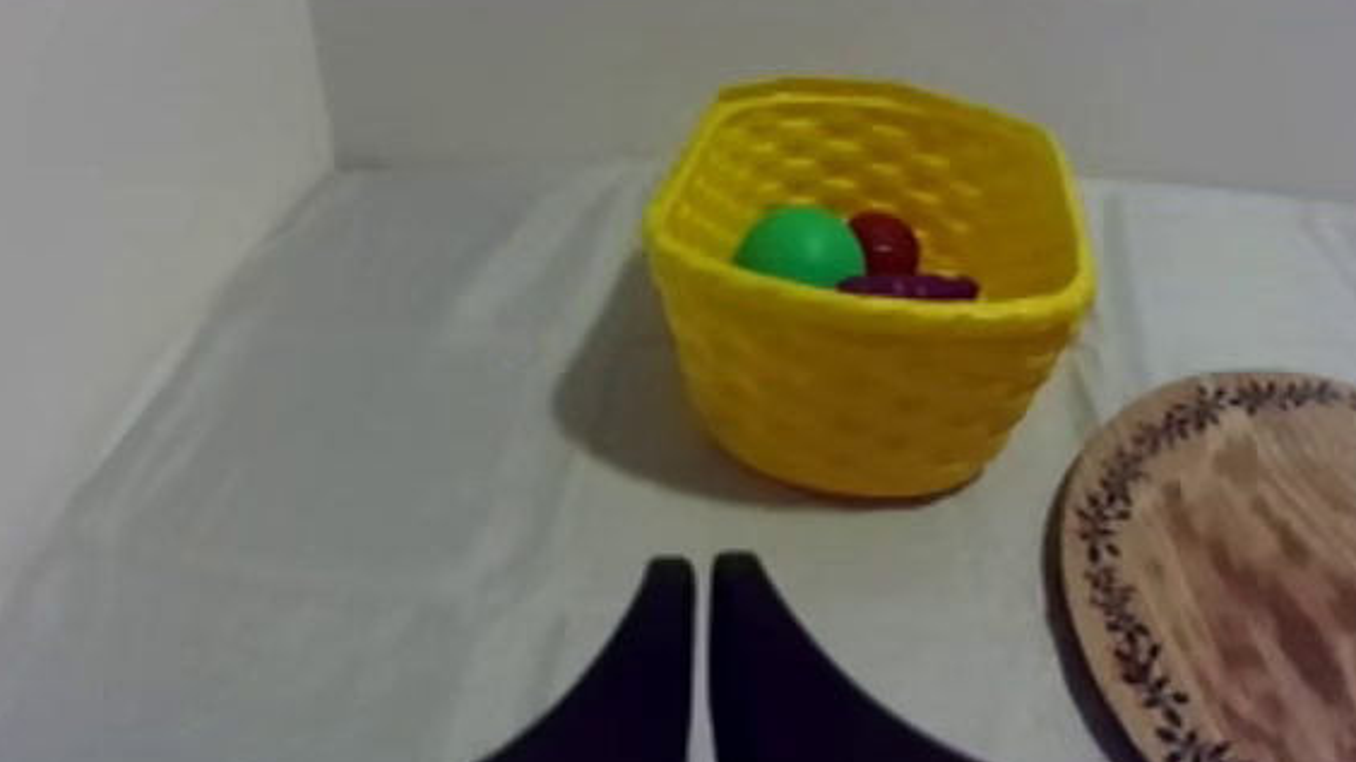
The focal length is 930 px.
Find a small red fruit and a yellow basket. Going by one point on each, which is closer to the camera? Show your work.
Small red fruit: at (885, 236), depth ≈ 49.9 cm
Yellow basket: at (869, 405), depth ≈ 34.8 cm
Comparison: 34.8 < 49.9
Closer to the camera: yellow basket
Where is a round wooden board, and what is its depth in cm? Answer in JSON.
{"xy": [1316, 587], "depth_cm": 31.6}
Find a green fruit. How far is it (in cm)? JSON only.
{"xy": [801, 248], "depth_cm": 45.0}
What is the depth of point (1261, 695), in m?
0.28
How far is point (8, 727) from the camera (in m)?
0.30
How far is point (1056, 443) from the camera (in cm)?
41.3
